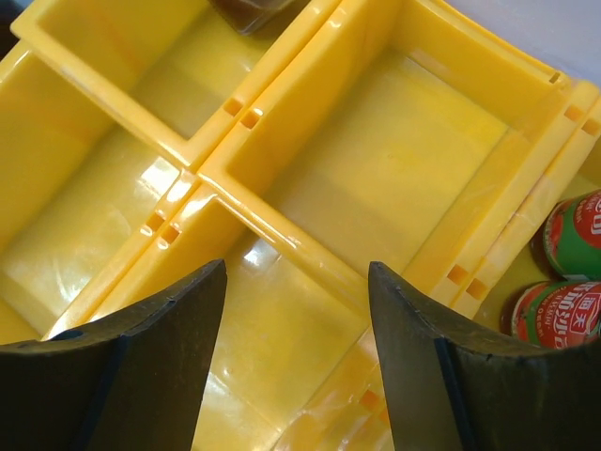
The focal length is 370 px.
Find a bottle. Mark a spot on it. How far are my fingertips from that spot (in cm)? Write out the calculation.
Where the fingertips would meet: pixel (294, 269), depth ~ 14.9 cm
Bottle: pixel (570, 234), depth ~ 18.1 cm
Forward = object depth - fingertip depth = 18.1 - 14.9 = 3.2 cm
Right of the fingertips ~ 13.5 cm
Down from the fingertips ~ -1.3 cm
Total distance = sqrt(forward**2 + right**2 + down**2) = sqrt(3.2**2 + 13.5**2 + (-1.3)**2) = 13.9 cm
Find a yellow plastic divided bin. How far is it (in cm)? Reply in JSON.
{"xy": [395, 136], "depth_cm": 23.3}
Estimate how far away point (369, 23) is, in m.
0.187
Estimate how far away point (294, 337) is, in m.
0.225
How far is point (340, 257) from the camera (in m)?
0.226
